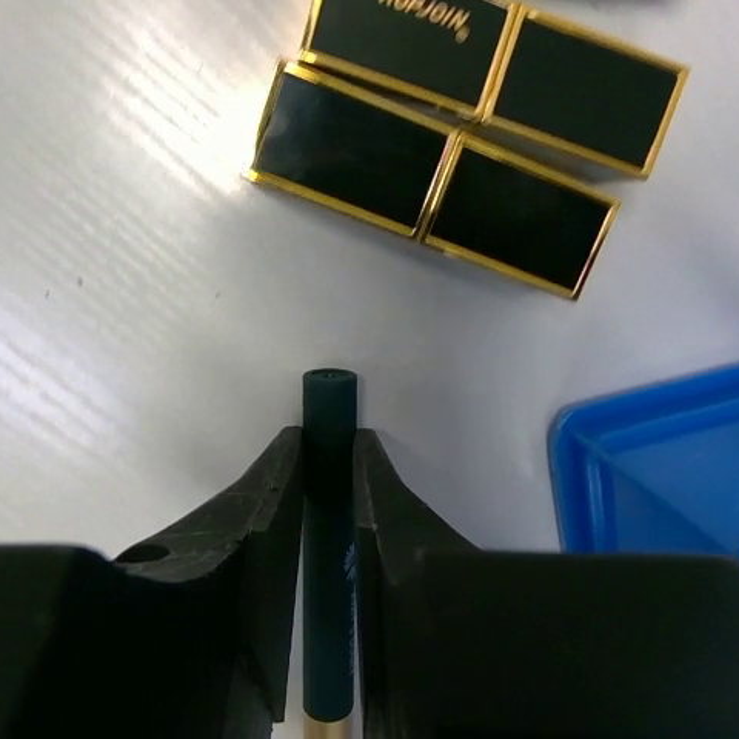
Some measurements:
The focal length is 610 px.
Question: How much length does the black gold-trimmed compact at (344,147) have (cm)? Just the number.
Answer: 7.1

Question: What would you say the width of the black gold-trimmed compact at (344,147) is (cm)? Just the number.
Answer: 2.2

